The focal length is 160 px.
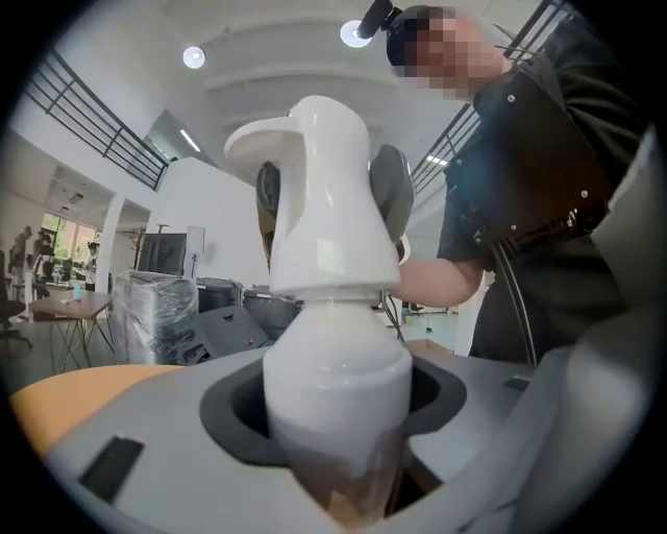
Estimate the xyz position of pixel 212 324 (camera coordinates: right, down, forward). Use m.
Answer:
(-0.846, 0.429, 0.902)

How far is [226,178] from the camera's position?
3.063 metres

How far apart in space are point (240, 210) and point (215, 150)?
4.932 metres

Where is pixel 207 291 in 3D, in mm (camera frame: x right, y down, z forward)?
(-1636, 364, 1727)

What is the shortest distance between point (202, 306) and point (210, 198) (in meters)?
2.703

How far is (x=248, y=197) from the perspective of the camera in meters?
3.061

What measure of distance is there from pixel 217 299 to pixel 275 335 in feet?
3.058

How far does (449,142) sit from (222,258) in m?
5.281

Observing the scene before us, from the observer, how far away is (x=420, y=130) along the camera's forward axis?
4.313m

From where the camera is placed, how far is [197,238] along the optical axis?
237.2 cm

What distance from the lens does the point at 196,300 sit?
131.0cm

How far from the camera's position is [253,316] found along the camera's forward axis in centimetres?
173.6

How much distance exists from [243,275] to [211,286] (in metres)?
1.118

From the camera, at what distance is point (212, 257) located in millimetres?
2835

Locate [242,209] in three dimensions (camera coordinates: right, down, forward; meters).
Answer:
(-1.953, -1.181, 3.018)

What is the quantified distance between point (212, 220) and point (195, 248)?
0.874 meters

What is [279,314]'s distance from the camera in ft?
6.047

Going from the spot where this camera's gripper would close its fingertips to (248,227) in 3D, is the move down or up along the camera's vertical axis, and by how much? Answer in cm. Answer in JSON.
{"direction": "up", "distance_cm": 79.9}

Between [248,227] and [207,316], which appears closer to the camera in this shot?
[207,316]

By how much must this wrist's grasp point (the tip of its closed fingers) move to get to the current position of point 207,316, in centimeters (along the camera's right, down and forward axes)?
(-89.5, 32.2, 80.3)

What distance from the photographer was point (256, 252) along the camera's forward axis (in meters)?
2.948
